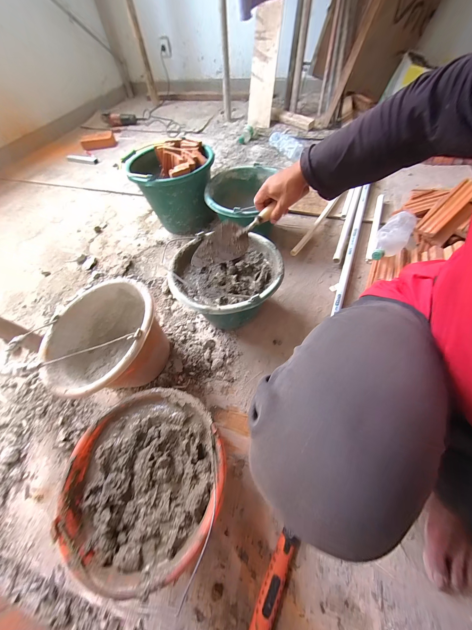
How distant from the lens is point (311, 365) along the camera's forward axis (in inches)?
7.72

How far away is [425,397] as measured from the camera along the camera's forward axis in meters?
0.17

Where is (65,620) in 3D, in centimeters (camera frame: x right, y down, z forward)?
(-28.3, 50.7, 36.3)

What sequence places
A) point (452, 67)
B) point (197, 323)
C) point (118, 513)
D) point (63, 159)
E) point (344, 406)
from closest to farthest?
point (344, 406), point (452, 67), point (118, 513), point (197, 323), point (63, 159)

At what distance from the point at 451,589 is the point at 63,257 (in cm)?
131.8

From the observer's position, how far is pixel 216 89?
177.3 centimetres

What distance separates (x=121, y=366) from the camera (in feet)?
1.27

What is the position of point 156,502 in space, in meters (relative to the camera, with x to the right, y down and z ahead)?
(-0.120, 0.284, 0.331)

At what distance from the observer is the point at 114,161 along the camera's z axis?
1.28m

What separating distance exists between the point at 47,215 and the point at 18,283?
433 millimetres

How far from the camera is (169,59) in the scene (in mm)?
1756

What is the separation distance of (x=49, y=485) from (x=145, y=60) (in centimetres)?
256.7

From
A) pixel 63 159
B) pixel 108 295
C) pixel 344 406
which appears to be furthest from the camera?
pixel 63 159

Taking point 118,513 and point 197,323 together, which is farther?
point 197,323

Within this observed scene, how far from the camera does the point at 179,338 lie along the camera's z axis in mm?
615

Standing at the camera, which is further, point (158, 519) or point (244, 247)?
point (244, 247)

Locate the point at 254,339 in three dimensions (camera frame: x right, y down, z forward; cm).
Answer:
(5.2, 6.7, 60.7)

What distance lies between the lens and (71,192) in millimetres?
1122

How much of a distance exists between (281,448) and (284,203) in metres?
0.46

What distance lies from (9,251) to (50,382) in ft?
2.82

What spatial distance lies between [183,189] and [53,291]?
57.0 cm

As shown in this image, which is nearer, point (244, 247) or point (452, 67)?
point (452, 67)

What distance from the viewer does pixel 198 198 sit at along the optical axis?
0.75 m
